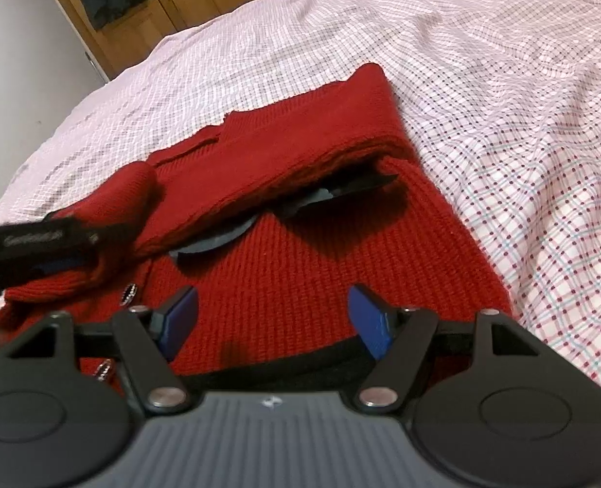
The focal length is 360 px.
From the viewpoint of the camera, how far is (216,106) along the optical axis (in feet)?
1.418

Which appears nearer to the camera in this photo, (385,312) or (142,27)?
(385,312)

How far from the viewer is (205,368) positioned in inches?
6.68

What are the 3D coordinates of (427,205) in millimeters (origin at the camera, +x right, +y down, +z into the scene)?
(63, -18, 171)

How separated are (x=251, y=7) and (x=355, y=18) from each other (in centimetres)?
82.6

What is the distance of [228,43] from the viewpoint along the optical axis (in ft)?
2.431

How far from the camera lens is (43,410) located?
4.6 cm

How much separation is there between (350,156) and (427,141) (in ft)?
0.193

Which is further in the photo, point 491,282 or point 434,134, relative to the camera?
point 434,134

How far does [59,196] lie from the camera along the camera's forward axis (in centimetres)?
50.3

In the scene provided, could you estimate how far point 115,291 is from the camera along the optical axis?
25.5cm

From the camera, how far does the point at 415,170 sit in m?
0.191

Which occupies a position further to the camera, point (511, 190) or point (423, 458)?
point (511, 190)

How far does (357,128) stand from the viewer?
224mm

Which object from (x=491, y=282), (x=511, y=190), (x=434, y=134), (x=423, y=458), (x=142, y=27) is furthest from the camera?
(x=142, y=27)

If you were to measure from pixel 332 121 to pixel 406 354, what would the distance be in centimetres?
21.4

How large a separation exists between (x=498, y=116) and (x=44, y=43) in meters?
3.547

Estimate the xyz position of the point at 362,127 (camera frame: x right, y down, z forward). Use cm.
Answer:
(4.1, -7.4, 22.2)

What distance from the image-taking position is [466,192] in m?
0.171

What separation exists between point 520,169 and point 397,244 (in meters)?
0.078

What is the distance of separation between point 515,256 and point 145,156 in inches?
17.66

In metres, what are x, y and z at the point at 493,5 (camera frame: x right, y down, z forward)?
(0.247, -0.282, 0.327)

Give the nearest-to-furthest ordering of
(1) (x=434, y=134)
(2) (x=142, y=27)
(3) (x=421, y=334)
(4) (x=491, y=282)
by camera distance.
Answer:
1. (3) (x=421, y=334)
2. (4) (x=491, y=282)
3. (1) (x=434, y=134)
4. (2) (x=142, y=27)
